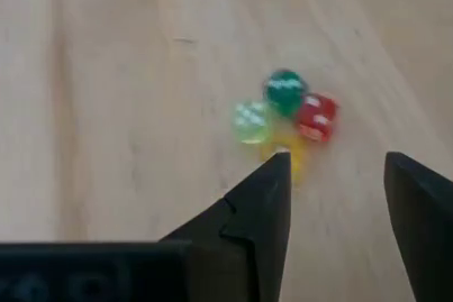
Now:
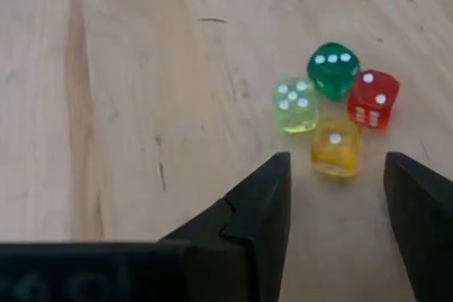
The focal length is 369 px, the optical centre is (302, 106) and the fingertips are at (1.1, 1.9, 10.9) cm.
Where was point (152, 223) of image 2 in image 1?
[127, 221]
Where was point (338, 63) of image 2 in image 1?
[289, 87]
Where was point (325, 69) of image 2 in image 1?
[278, 91]
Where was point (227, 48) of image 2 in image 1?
[197, 67]
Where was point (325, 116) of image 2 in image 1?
[276, 131]
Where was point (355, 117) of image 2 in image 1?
[301, 132]
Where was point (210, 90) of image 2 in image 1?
[181, 105]
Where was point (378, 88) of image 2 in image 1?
[321, 110]
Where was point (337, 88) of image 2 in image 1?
[288, 106]
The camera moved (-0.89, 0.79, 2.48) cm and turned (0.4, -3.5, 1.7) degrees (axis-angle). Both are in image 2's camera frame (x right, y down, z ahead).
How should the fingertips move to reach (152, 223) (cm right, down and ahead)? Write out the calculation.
In image 1: (127, 221)
Lens distortion: small
Without the rotation = (127, 221) rotated by (-0.4, 3.5, -1.7) degrees = (157, 225)
Shift in x = 157 - 152 = 5 px, too small to triangulate
Depth ≈ 11.8 cm
Right of the camera = (x - centre x) · depth / focal length = (152 - 302) · 11.8 / 369 = -4.8 cm
Down from the camera = (y - centre y) · depth / focal length = (223 - 106) · 11.8 / 369 = 3.7 cm
Offset = (right, down, depth) - fingertips = (-4.8, 3.7, 11.8) - (1.1, 1.9, 10.9) = (-5.9, 1.8, 0.9) cm
Between the fingers? no
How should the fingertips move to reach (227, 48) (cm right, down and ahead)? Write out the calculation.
In image 1: (197, 67)
Lens distortion: small
Without the rotation = (197, 67) rotated by (-0.4, 3.5, -1.7) degrees = (220, 73)
Shift in y = 73 - 48 = 25 px
Pixels from centre = 73 - 106 = -33 px
Depth = (focal length · move down - pixels from centre · move ahead) / shift = (369 · 0.79 - (-33) · 2.48) / 25 = (291.51 - (-81.84)) / 25 = 373.35 / 25 = 14.9 cm
Right of the camera = (x - centre x) · depth / focal length = (227 - 302) · 14.9 / 369 = -3.0 cm
Down from the camera = (y - centre y) · depth / focal length = (48 - 106) · 14.9 / 369 = -2.3 cm
Offset = (right, down, depth) - fingertips = (-3.0, -2.3, 14.9) - (1.1, 1.9, 10.9) = (-4.1, -4.2, 4.0) cm
Between the fingers? no
